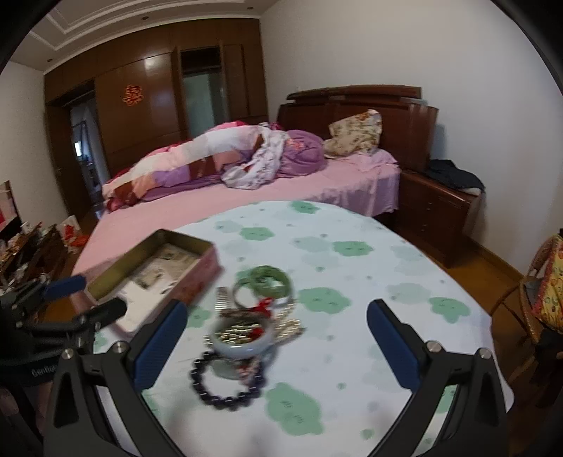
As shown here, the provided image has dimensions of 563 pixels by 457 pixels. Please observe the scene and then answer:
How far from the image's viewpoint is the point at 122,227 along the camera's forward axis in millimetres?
868

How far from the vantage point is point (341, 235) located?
0.382m

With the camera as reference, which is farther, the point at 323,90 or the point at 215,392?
the point at 323,90

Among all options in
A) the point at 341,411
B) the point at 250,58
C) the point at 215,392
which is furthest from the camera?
the point at 250,58

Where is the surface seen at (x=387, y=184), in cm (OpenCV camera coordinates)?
(69.5, -34.0, 116.2)

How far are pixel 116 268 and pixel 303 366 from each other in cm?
32.8

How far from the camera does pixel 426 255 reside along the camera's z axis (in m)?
1.148

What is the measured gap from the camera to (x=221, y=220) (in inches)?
18.70

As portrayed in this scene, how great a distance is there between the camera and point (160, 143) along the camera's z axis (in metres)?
2.581

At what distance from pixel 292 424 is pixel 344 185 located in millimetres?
1061

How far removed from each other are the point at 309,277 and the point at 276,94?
129.58 inches

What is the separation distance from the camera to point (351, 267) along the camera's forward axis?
31.3 cm

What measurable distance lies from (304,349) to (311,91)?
2.455 metres

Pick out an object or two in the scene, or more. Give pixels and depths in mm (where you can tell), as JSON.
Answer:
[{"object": "wooden nightstand", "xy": [440, 218], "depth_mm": 990}, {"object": "chair", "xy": [525, 310]}, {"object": "metal watch band", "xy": [222, 299]}, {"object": "pink bed", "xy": [246, 197]}, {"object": "green bangle", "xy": [269, 278]}, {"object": "table", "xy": [352, 281], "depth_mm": 289}]

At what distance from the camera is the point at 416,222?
117.1cm

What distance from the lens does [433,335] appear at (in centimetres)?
18.5

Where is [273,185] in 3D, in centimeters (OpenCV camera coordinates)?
(-0.3, -27.8, 107.6)

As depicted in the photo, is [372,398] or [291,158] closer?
[372,398]
